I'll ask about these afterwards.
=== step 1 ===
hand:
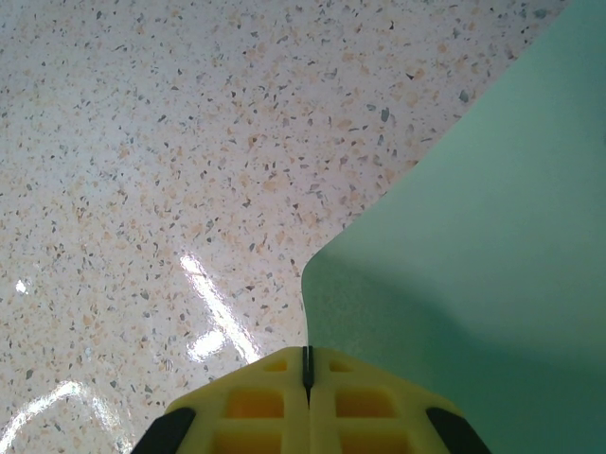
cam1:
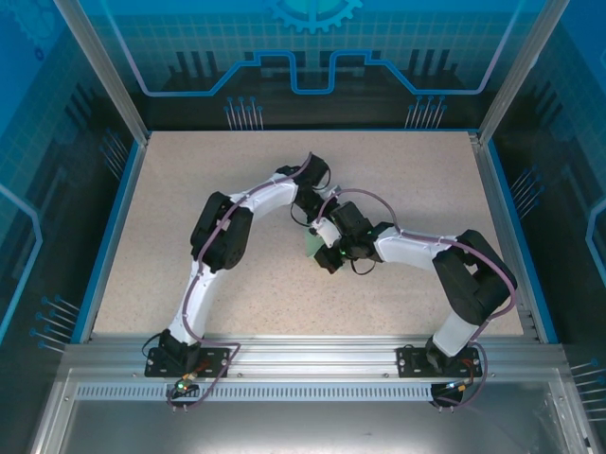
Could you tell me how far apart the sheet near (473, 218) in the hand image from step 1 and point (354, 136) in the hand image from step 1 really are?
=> Just about 50 mm.
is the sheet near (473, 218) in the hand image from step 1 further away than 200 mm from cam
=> no
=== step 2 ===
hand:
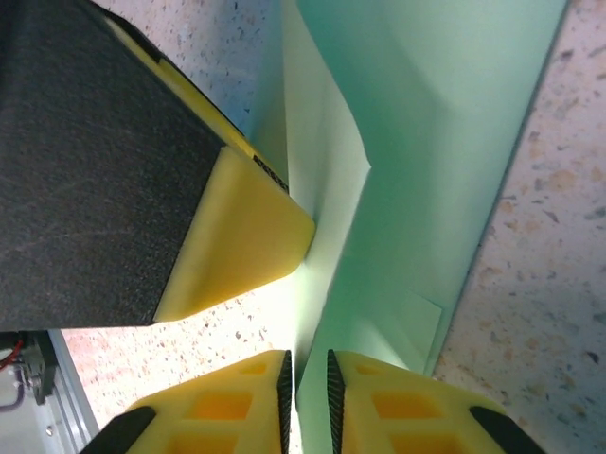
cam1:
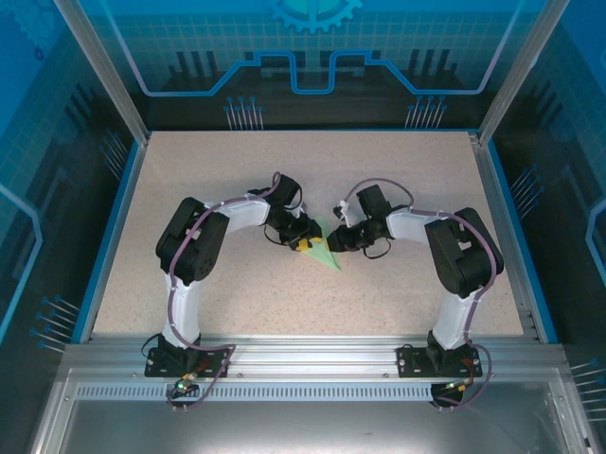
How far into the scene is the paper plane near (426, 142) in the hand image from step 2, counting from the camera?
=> Depth: 95 mm.
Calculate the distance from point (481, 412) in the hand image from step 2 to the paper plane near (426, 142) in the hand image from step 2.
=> roughly 63 mm
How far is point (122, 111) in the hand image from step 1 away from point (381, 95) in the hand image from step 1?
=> The distance is about 118 mm.
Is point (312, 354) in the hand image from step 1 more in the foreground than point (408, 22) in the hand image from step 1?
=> yes
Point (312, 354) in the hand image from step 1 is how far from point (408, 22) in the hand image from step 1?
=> They're about 121 mm apart.
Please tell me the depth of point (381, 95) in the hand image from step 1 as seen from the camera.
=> I'd estimate 133 mm.
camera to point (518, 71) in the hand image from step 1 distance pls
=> Somewhere near 119 mm.
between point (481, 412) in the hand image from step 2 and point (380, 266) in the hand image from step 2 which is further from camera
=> Point (380, 266) in the hand image from step 2 sits farther back.
